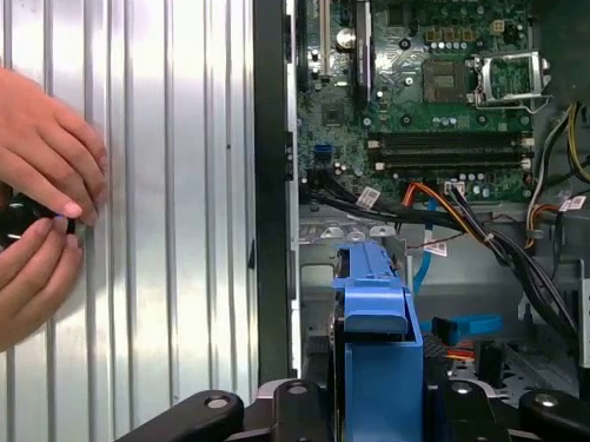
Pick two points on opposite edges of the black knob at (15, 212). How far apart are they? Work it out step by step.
Real size: about 2.9 cm
Endpoints: (9, 201), (26, 228)
Size in the image = sqrt((26 - 9)^2 + (228 - 201)^2) = 32 px
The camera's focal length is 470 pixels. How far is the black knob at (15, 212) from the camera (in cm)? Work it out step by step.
Depth = focal length * real size / size in the image = 470 * 2.9 / 32 = 42.6 cm
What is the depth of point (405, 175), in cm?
44.7
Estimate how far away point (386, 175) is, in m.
0.449
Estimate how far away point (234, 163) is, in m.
0.467
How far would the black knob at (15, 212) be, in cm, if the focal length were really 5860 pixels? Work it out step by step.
Depth = focal length * real size / size in the image = 5860 * 2.9 / 32 = 531.1 cm
